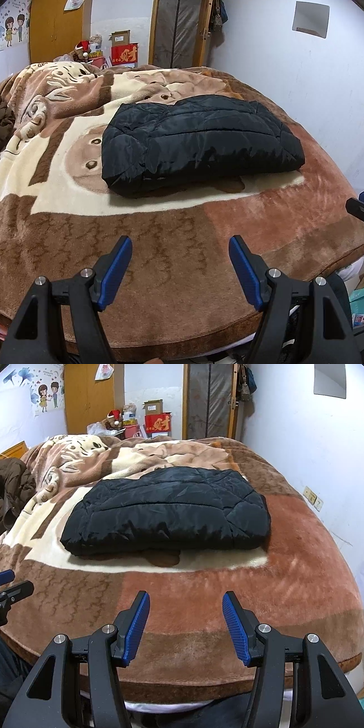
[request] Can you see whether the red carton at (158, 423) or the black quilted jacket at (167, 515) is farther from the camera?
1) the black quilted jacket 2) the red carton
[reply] 2) the red carton
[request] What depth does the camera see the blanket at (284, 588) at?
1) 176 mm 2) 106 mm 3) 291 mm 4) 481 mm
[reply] 3) 291 mm
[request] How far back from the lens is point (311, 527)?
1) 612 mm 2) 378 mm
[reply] 2) 378 mm
